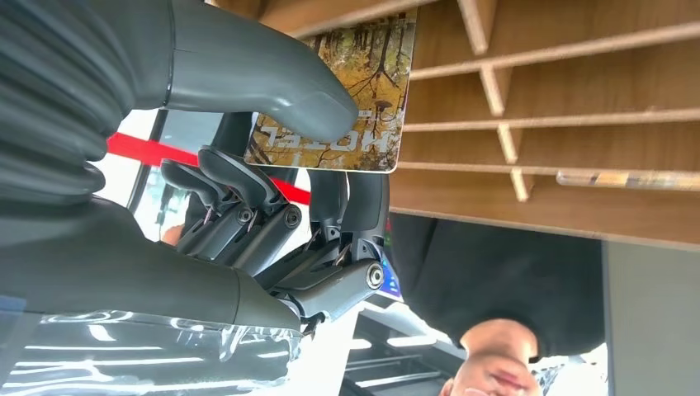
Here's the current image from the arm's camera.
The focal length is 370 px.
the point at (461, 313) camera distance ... 632 millimeters.
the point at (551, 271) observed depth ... 585 millimeters.
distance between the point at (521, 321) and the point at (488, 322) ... 51 millimeters.
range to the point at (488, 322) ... 612 millimeters.
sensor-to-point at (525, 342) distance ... 583 millimeters.
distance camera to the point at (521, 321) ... 599 millimeters.
